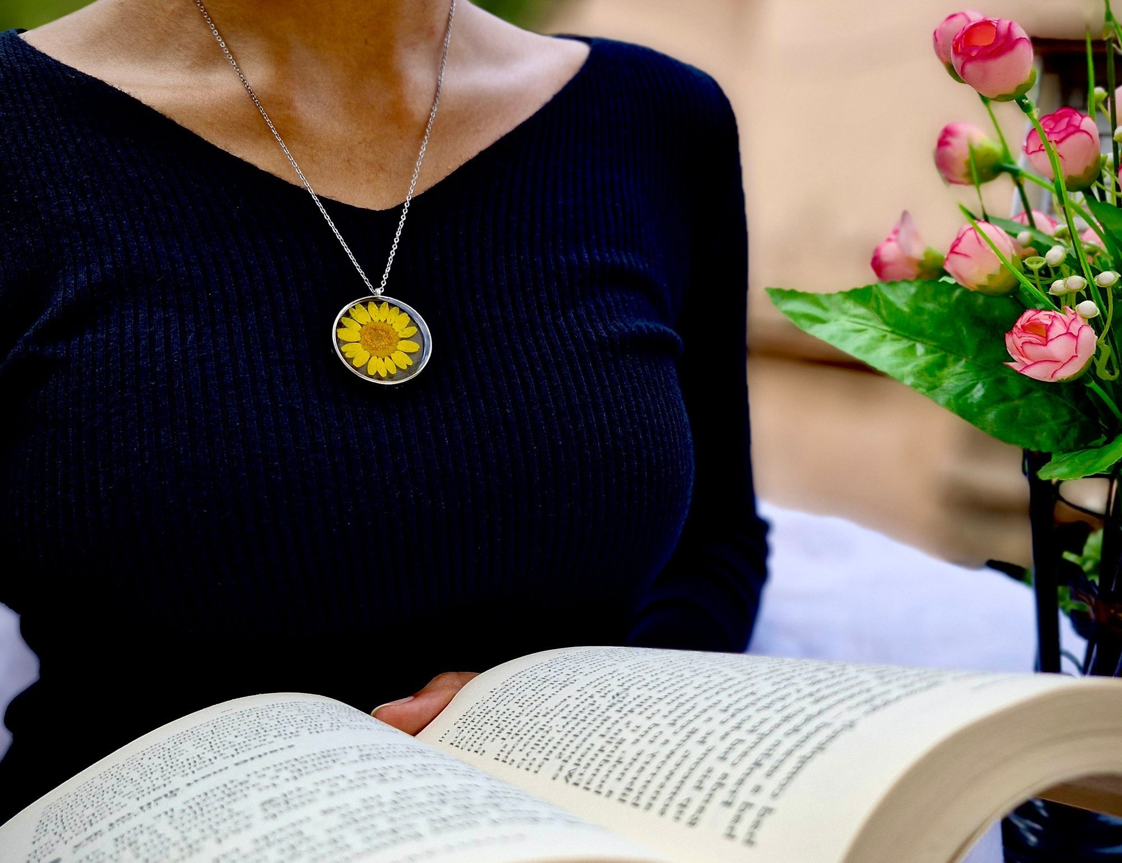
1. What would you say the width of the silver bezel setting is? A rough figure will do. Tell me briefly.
Maybe 0.03m.
